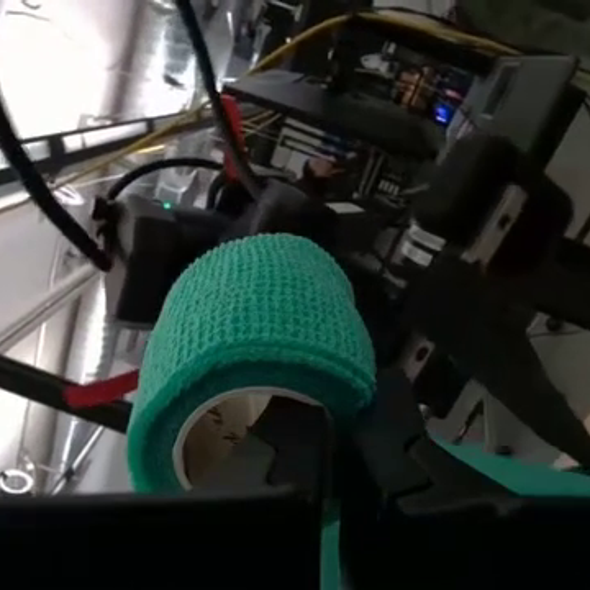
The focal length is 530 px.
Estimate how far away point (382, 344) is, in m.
0.215
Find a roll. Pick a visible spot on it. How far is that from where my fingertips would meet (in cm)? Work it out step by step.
Where the fingertips would meet: pixel (327, 387), depth ≈ 10.9 cm
Roll: pixel (259, 333), depth ≈ 8.9 cm
Forward = object depth − fingertip depth = 8.9 − 10.9 = -2.0 cm
Right of the fingertips ≈ -1.3 cm
Down from the fingertips ≈ -1.2 cm
Total distance = √(forward² + right² + down²) = √((-2.0)² + (-1.3)² + (-1.2)²) = 2.7 cm
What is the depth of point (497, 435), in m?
2.310
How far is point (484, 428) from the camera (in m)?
2.495
